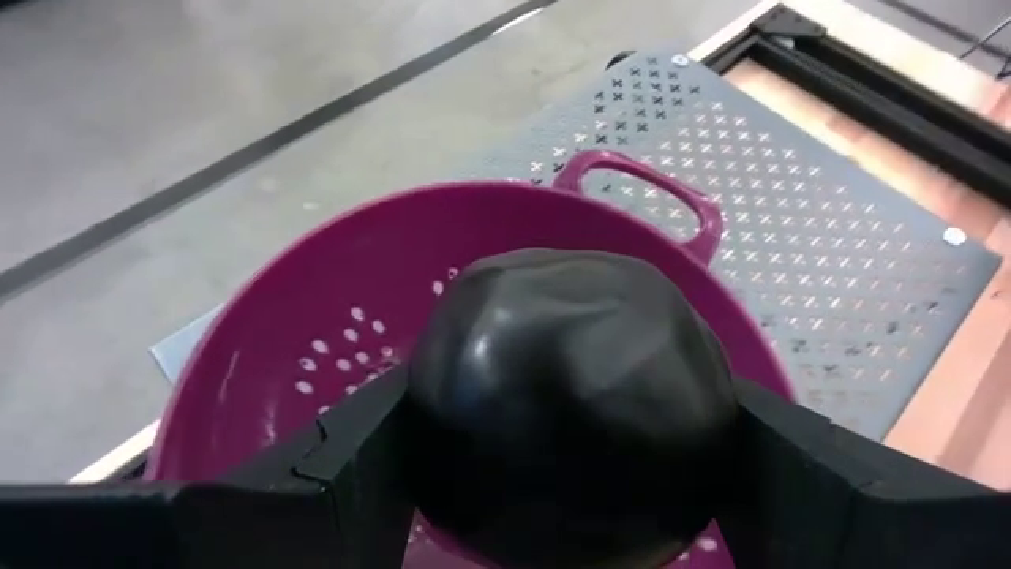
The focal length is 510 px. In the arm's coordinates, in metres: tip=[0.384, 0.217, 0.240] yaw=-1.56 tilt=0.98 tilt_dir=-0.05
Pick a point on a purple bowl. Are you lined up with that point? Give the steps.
Purple bowl: pixel (285, 331)
Going straight down, the gripper lands at: (557, 378)
Gap right in the picture ≈ -0.073 m
Gap up in the picture ≈ 0.030 m
Picture right, in the arm's axes = (cos(yaw), sin(yaw)) = (cos(-1.56), sin(-1.56)) = (0.011, -1.000)
Picture up, in the arm's axes = (-sin(yaw), cos(yaw)) = (1.000, 0.011)
Move = gap right × picture right + gap up × picture up = -0.073 × (0.011, -1.000) + 0.030 × (1.000, 0.011) = (0.029, 0.073) m
Target = tip + move = (0.384, 0.217) + (0.029, 0.073) = (0.413, 0.290) m
Length of the move = √(0.029² + 0.073²) = 0.079 m
Lined up (within 0.02 m)? 0.079 ≥ 0.02, so no
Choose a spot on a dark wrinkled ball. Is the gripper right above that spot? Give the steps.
Dark wrinkled ball: pixel (571, 402)
Going straight down, the gripper lands at: (557, 378)
Gap right in the picture ≈ -0.004 m
Gap up in the picture ≈ -0.020 m
Picture right, in the arm's axes = (cos(yaw), sin(yaw)) = (cos(-1.56), sin(-1.56)) = (0.011, -1.000)
Picture up, in the arm's axes = (-sin(yaw), cos(yaw)) = (1.000, 0.011)
Move = gap right × picture right + gap up × picture up = -0.004 × (0.011, -1.000) + (-0.020) × (1.000, 0.011) = (-0.020, 0.004) m
Target = tip + move = (0.384, 0.217) + (-0.020, 0.004) = (0.364, 0.221) m
Length of the move = √((-0.020)² + 0.004²) = 0.02040 m
Lined up (within 0.02 m)? 0.02040 ≥ 0.02, so no
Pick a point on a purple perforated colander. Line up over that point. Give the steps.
Purple perforated colander: pixel (316, 316)
Going straight down, the gripper lands at: (557, 378)
Gap right in the picture ≈ -0.066 m
Gap up in the picture ≈ 0.037 m
Picture right, in the arm's axes = (cos(yaw), sin(yaw)) = (cos(-1.56), sin(-1.56)) = (0.011, -1.000)
Picture up, in the arm's axes = (-sin(yaw), cos(yaw)) = (1.000, 0.011)
Move = gap right × picture right + gap up × picture up = -0.066 × (0.011, -1.000) + 0.037 × (1.000, 0.011) = (0.036, 0.066) m
Target = tip + move = (0.384, 0.217) + (0.036, 0.066) = (0.420, 0.283) m
Length of the move = √(0.036² + 0.066²) = 0.075 m
Lined up already (within 0.02 m)? 0.075 ≥ 0.02, so no
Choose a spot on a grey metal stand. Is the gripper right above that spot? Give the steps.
Grey metal stand: pixel (822, 237)
Going straight down, the gripper lands at: (557, 378)
Gap right in the picture ≈ 0.146 m
Gap up in the picture ≈ 0.112 m
Picture right, in the arm's axes = (cos(yaw), sin(yaw)) = (cos(-1.56), sin(-1.56)) = (0.011, -1.000)
Picture up, in the arm's axes = (-sin(yaw), cos(yaw)) = (1.000, 0.011)
Move = gap right × picture right + gap up × picture up = 0.146 × (0.011, -1.000) + 0.112 × (1.000, 0.011) = (0.114, -0.145) m
Target = tip + move = (0.384, 0.217) + (0.114, -0.145) = (0.498, 0.072) m
Length of the move = √(0.114² + (-0.145)²) = 0.184 m
Lined up (within 0.02 m)? 0.184 ≥ 0.02, so no
